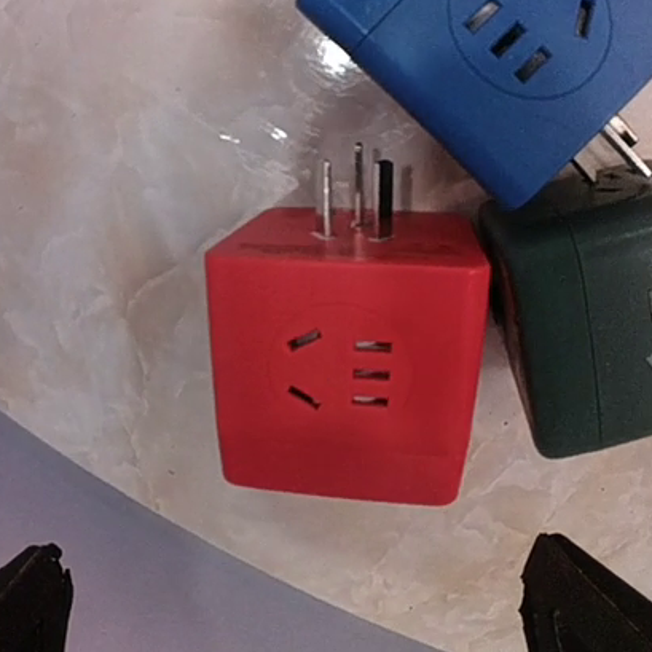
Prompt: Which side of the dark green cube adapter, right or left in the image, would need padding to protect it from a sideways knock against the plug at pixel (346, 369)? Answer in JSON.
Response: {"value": "left"}

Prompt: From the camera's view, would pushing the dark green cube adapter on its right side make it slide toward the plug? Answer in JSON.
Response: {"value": "yes"}

